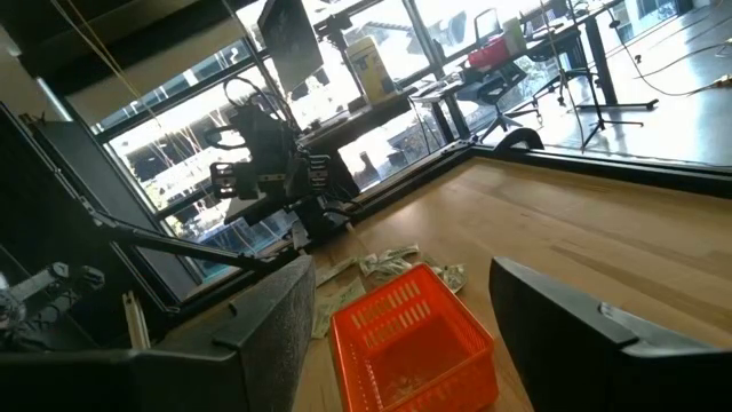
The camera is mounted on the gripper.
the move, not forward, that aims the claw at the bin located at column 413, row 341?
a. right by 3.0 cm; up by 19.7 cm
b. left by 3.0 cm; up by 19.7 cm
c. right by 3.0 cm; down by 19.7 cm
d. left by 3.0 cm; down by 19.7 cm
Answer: c
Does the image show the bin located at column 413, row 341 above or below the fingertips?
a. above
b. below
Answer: b
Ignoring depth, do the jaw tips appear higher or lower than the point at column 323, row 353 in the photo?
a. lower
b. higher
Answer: b
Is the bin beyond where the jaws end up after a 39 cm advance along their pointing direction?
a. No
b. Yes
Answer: a
